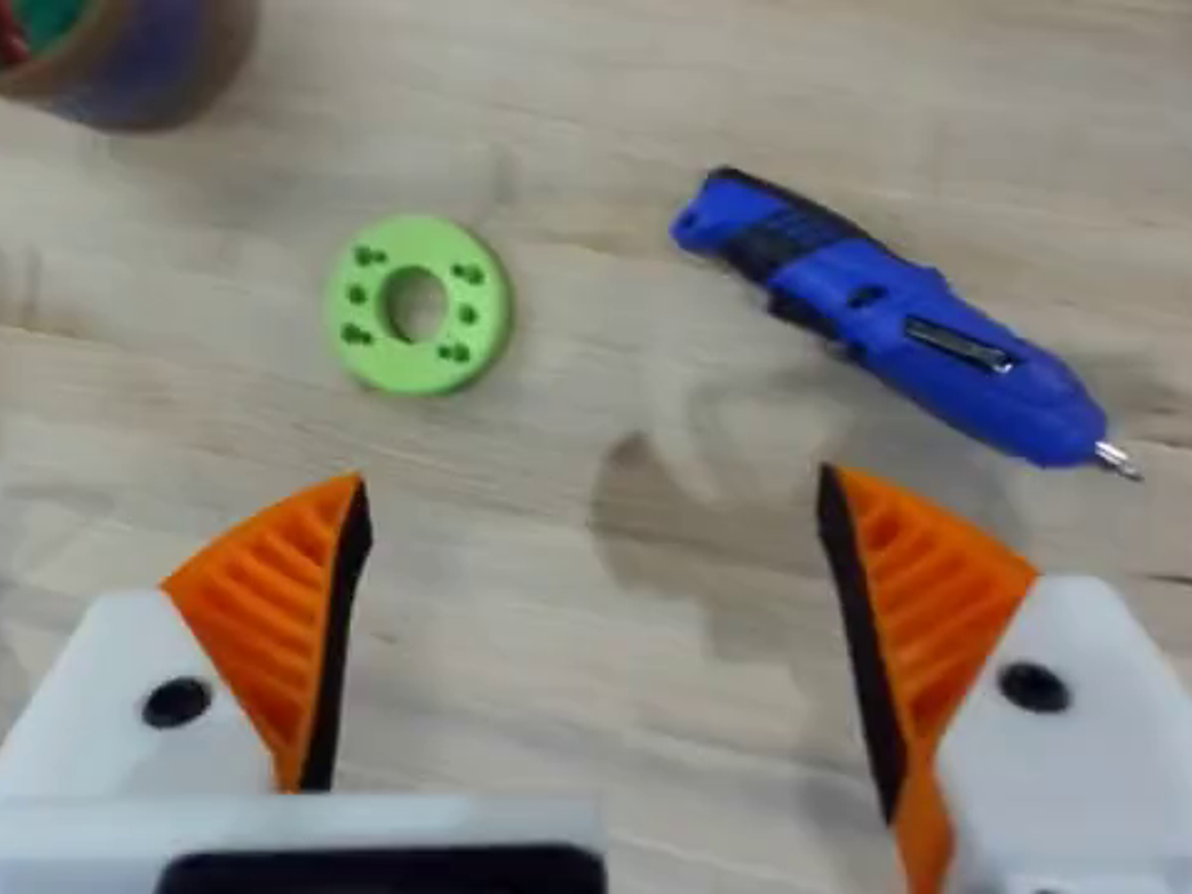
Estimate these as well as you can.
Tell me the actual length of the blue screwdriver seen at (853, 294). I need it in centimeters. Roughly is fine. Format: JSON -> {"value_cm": 24}
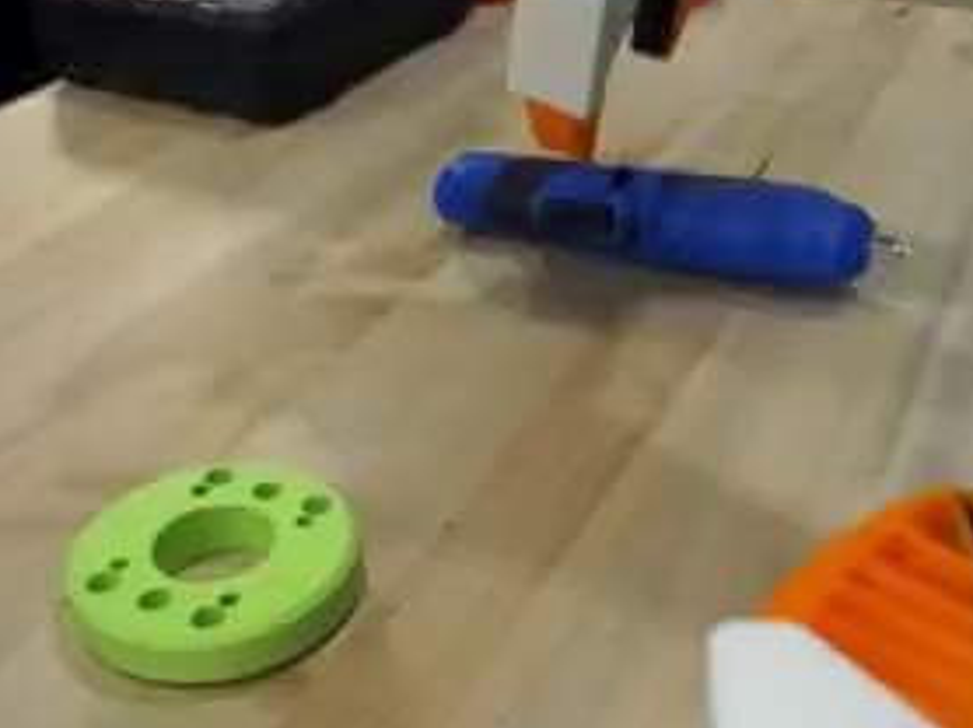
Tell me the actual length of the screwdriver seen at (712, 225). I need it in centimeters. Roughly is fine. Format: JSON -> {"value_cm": 21}
